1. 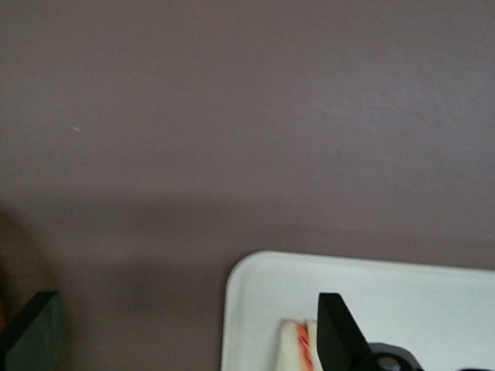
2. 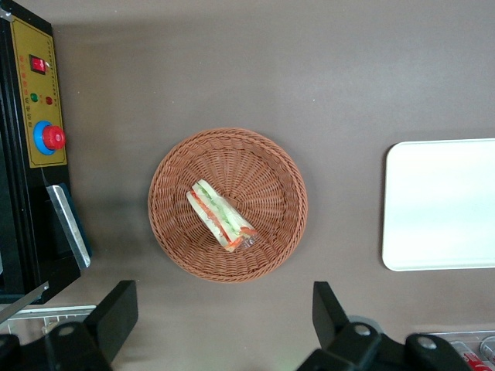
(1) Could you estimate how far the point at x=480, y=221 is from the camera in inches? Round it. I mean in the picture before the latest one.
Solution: around 13 in
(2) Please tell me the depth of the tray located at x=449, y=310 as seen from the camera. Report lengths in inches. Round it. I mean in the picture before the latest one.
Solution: around 14 in
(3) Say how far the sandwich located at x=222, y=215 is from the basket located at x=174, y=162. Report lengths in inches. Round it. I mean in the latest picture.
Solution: around 5 in
